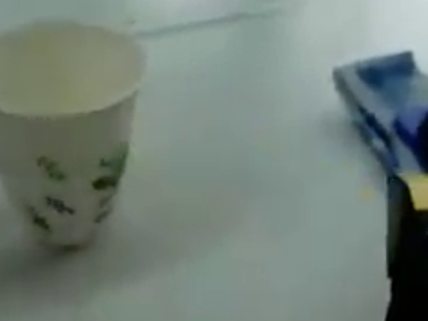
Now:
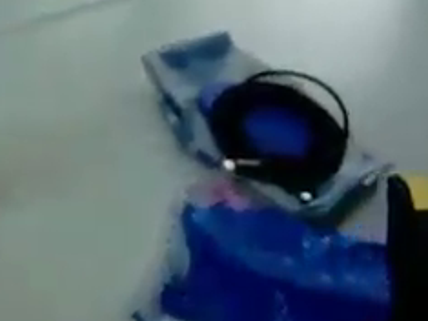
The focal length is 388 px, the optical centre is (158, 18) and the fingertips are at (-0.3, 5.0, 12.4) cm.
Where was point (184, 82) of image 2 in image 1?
[382, 103]
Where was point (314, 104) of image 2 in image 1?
out of view
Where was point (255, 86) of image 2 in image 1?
out of view
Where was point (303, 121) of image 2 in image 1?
out of view
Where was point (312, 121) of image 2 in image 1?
out of view
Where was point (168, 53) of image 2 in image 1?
[366, 69]
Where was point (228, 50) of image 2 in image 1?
[413, 72]
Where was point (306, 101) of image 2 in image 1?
out of view
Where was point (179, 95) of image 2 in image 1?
[381, 117]
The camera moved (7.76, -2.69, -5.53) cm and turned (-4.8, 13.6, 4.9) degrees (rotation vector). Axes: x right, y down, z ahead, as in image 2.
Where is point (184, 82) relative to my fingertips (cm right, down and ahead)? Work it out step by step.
In image 1: (382, 103)
Lens distortion: too large to triangulate
Estimated depth: about 32.6 cm
Right of the camera = (x - centre x) * depth / focal length = (184 - 158) * 32.6 / 388 = 2.2 cm
Down from the camera = (y - centre y) * depth / focal length = (82 - 18) * 32.6 / 388 = 5.4 cm
From the fingertips = (right, down, depth) - fingertips = (2.2, 5.4, 32.6) - (-0.3, 5.0, 12.4) = (2.5, 0.4, 20.2) cm
Between the fingers? no
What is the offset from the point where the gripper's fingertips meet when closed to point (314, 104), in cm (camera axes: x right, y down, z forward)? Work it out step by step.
In image 1: out of view, so can't triangulate
Estimated depth: about 29.9 cm
Right of the camera: about 13.0 cm
Down from the camera: about 7.2 cm
From the fingertips = (right, down, depth) - fingertips = (13.0, 7.2, 29.9) - (-0.3, 5.0, 12.4) = (13.3, 2.2, 17.5) cm
Between the fingers? no
